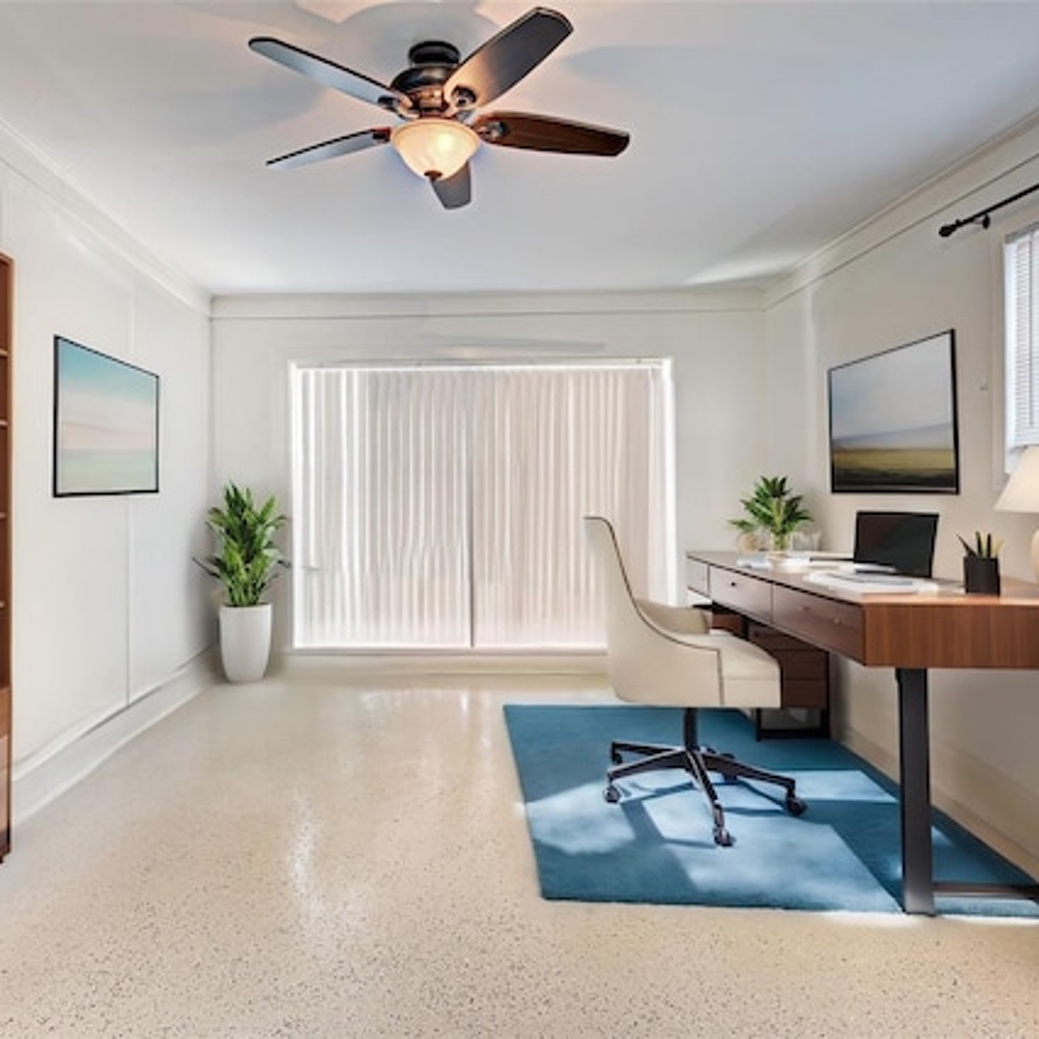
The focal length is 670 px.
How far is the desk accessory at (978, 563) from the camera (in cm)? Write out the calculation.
Endpoints: (976, 530), (985, 595)
True span ≈ 20.1 cm
Apparent span = √((985 - 976)² + (595 - 530)²) = 66 px
Depth = focal length × true span / apparent span = 670 × 20.1 / 66 = 204.0 cm
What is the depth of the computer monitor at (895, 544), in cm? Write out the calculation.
Endpoints: (854, 544), (935, 544)
True span ≈ 33.8 cm
Apparent span = 935 - 854 = 81 px
Depth = focal length × true span / apparent span = 670 × 33.8 / 81 = 279.6 cm
